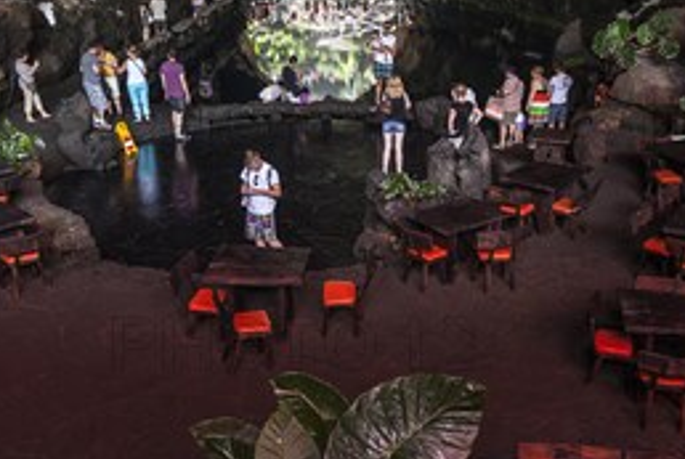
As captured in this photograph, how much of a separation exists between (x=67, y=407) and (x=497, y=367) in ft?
12.4

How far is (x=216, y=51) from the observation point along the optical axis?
90.3 feet

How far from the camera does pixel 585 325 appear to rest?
319 inches

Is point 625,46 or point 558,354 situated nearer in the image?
point 558,354

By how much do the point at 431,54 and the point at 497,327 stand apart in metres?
19.7

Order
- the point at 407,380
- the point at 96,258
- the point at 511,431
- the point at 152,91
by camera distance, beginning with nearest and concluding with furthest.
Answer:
1. the point at 407,380
2. the point at 511,431
3. the point at 96,258
4. the point at 152,91

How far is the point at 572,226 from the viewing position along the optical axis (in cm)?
1035

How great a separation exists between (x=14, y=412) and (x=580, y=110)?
12.4 m

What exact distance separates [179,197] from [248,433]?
351 inches

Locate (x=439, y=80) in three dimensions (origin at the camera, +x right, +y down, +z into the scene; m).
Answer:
(2.71, -4.13, 22.50)

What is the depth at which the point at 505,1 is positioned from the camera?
3618 centimetres

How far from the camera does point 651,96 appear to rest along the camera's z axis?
14.3 m

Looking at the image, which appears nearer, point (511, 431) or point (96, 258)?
point (511, 431)

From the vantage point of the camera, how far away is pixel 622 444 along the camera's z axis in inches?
252

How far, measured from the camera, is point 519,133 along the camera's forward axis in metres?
14.4

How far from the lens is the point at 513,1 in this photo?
35458mm

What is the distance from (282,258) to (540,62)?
62.4 feet

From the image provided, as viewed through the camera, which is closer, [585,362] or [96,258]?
[585,362]

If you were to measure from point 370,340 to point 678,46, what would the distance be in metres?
9.91

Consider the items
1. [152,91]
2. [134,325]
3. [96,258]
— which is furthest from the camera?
[152,91]

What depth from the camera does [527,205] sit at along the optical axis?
32.6 feet

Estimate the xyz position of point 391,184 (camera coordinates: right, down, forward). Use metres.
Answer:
(0.66, -0.60, 10.71)

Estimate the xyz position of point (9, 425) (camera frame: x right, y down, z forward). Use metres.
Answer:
(-2.70, 1.59, 6.84)
